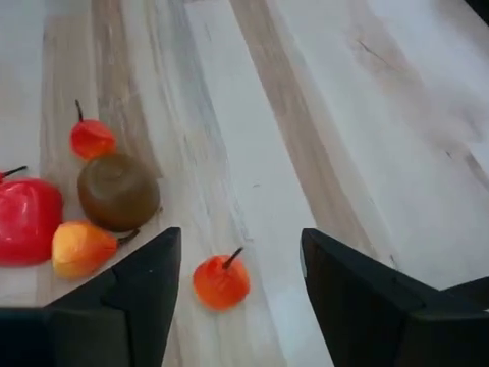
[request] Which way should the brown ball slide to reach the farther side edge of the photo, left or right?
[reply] Right.
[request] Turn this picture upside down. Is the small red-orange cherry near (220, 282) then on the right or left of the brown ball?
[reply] Left.
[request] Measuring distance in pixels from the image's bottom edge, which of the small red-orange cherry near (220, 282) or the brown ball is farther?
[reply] The brown ball.
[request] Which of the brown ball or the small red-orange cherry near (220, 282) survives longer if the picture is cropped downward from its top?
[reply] The small red-orange cherry.
